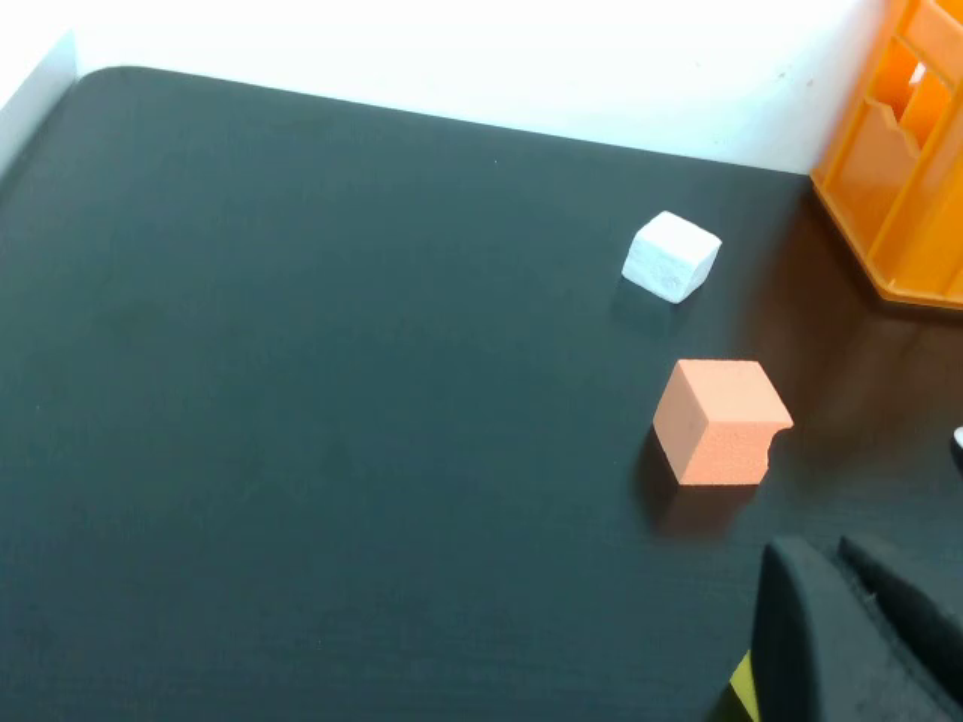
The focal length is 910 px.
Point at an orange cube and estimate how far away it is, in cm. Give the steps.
Pixel: (719, 414)
Edges: (655, 422), (792, 422)
Size in pixels = 792 - 655 = 137 px
Actual size ~ 5.6 cm
Depth = focal length * actual size / size in pixels = 910 * 5.6 / 137 = 37.2 cm
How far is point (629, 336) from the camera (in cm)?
44.3
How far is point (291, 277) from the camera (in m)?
0.434
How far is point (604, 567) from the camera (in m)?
0.330
